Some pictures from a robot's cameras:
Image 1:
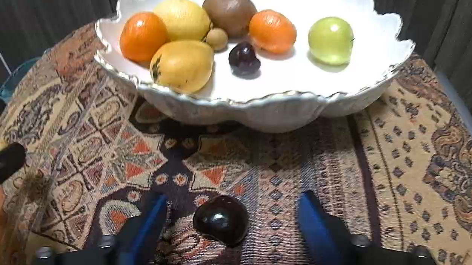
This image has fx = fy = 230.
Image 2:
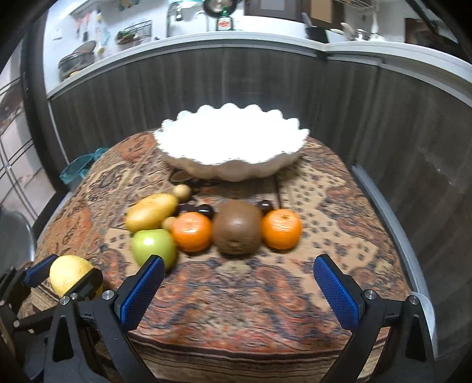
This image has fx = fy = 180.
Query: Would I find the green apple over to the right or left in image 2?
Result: left
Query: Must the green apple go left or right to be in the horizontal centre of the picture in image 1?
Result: left
